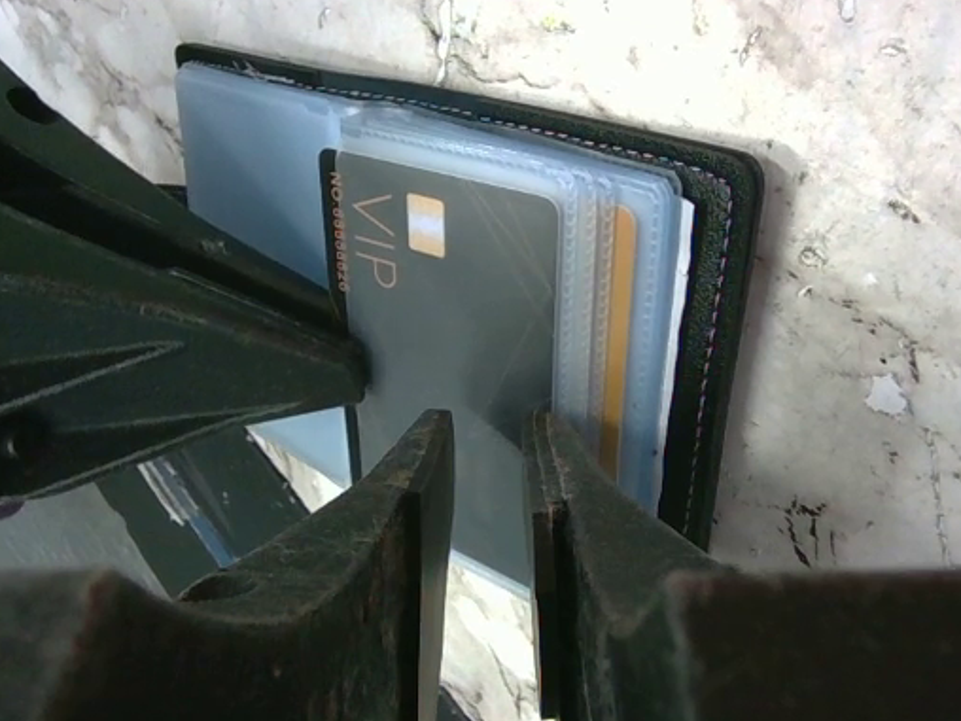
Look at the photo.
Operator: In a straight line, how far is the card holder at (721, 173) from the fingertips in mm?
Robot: 61
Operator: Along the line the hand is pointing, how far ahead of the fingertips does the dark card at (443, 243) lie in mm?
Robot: 27
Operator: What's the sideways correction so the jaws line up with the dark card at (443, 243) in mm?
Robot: left 9
